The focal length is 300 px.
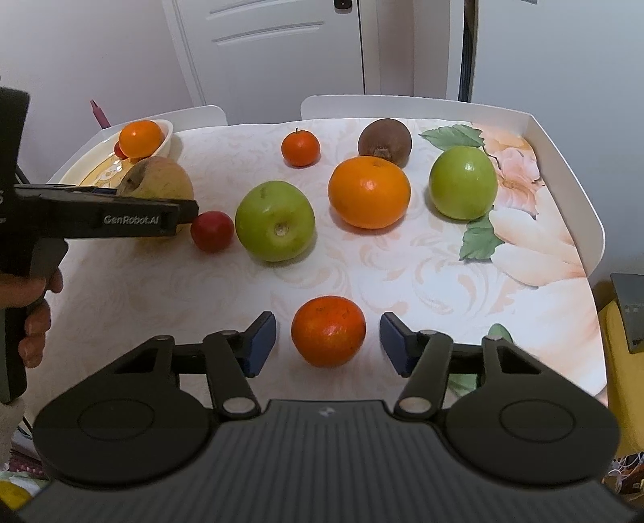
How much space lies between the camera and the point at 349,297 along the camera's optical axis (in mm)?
180

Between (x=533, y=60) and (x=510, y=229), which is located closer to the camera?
(x=510, y=229)

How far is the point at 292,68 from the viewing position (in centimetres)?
105.0

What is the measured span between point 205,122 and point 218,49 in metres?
0.991

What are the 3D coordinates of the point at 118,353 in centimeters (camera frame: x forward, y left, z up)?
(16.5, 14.6, -7.3)

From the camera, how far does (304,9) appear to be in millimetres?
844

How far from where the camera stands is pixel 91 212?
0.111m

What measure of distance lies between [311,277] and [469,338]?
106 millimetres

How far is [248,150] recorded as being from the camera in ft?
1.021

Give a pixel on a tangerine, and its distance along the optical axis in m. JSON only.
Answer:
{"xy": [328, 331], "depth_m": 0.129}

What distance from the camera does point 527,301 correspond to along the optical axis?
160mm

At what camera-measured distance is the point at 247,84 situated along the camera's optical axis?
44.73 inches

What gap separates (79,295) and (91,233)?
0.151 meters

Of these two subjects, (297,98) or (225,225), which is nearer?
(225,225)

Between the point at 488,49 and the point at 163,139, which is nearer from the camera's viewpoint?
the point at 488,49

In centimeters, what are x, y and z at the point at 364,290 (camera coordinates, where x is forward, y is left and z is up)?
(18.3, -2.4, -2.5)

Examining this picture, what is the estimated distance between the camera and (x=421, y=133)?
0.965 ft

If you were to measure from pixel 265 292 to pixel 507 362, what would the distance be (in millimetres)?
149
